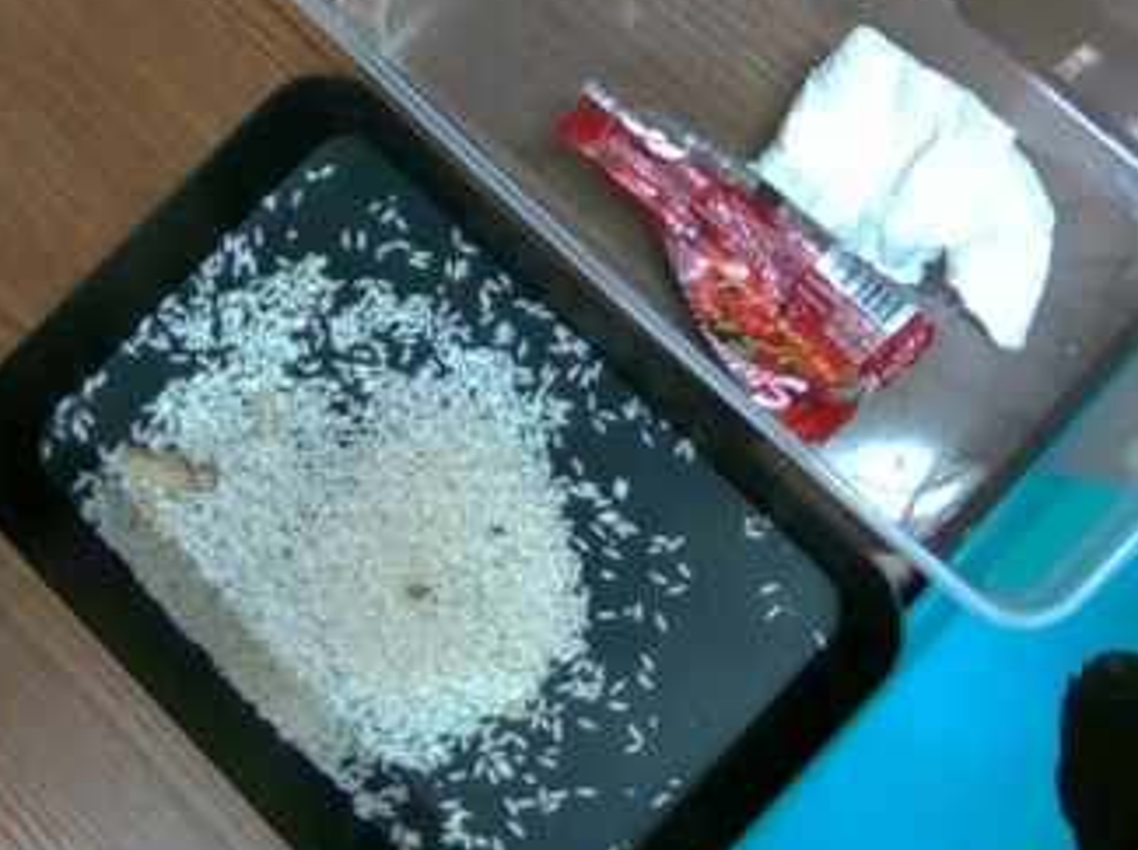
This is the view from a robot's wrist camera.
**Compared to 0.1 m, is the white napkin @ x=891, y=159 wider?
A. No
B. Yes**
A

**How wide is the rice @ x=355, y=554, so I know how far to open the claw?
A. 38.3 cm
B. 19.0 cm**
B

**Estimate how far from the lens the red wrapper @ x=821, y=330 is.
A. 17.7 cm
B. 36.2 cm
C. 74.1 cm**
B

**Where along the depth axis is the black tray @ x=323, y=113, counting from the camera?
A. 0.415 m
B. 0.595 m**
A

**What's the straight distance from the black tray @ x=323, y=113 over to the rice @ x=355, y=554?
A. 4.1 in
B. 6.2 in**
B

